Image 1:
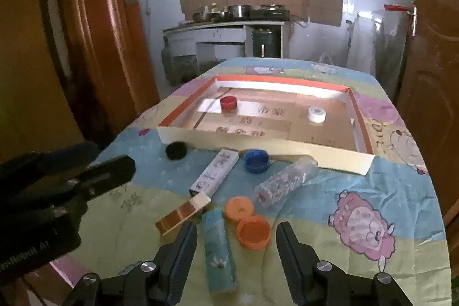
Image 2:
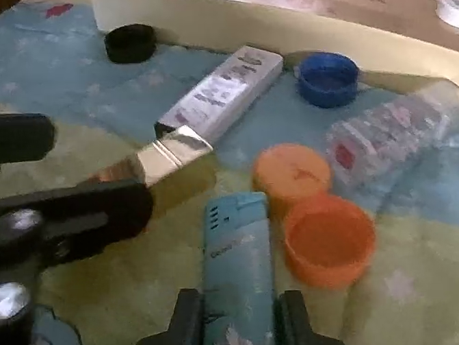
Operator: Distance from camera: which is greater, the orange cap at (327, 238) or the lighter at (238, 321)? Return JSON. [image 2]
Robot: {"value": "orange cap"}
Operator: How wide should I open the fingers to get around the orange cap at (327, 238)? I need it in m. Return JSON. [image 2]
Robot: {"value_m": 0.032}
